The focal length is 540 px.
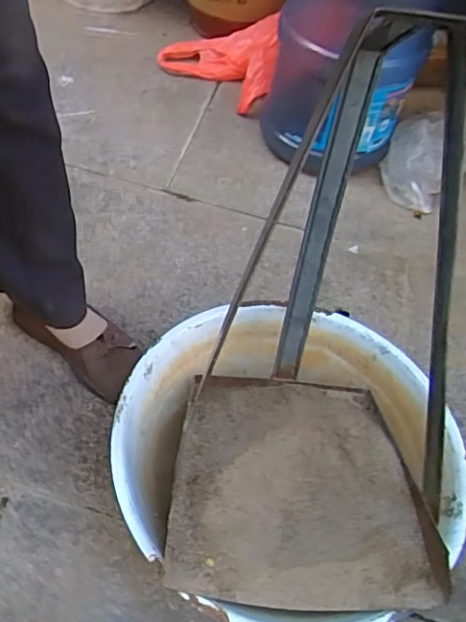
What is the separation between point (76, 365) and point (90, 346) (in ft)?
0.115

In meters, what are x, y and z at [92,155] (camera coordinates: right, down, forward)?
(-0.284, -0.303, 1.099)

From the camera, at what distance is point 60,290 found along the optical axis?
2.233 ft

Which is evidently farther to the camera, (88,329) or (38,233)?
(88,329)

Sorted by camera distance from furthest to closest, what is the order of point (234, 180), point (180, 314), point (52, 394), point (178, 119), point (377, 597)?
point (178, 119)
point (234, 180)
point (180, 314)
point (52, 394)
point (377, 597)

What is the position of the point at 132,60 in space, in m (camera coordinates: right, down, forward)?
(-0.244, -0.584, 1.345)

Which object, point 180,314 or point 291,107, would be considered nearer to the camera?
point 180,314

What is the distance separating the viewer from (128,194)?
1.036 m

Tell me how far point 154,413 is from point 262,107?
2.625ft

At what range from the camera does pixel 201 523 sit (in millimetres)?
522

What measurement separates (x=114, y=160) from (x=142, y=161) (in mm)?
56

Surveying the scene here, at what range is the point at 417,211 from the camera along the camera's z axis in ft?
3.762

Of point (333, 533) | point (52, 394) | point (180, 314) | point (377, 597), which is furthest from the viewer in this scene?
point (180, 314)

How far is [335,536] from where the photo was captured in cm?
54.8

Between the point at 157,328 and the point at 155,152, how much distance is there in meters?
0.458

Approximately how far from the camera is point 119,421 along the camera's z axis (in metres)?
0.583

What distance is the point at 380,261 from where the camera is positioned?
3.378 feet

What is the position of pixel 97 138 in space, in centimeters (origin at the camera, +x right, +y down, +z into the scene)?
(-28.3, -34.7, 113.7)

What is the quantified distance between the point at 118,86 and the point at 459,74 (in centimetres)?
100.0

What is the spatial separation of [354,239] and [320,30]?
0.355 metres

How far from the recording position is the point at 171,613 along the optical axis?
0.573 m

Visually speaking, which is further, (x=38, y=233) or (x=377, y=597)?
(x=38, y=233)

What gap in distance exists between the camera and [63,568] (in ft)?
1.924
